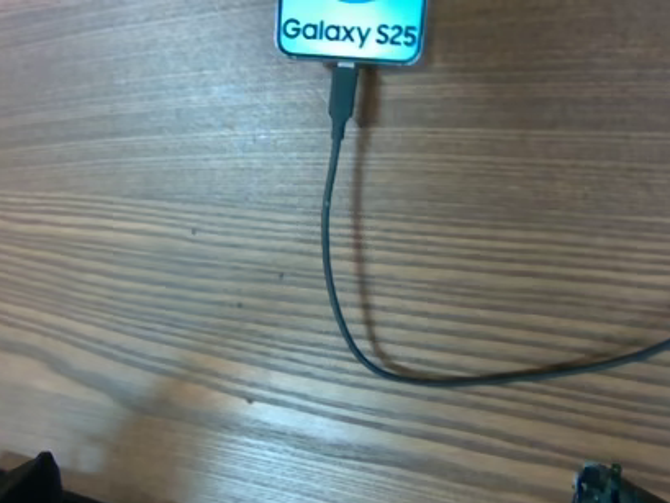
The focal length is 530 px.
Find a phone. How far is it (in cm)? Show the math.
Position in the image: (364, 31)
Edge pixels: (277, 32), (423, 32)
Size in pixels = 423 − 277 = 146 px
Physical size ≈ 7.1 cm
Depth = focal length × physical size ÷ size in pixels = 530 × 7.1 ÷ 146 = 25.8 cm
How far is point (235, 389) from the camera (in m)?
0.34
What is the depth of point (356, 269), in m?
0.29
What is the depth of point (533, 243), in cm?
25.3
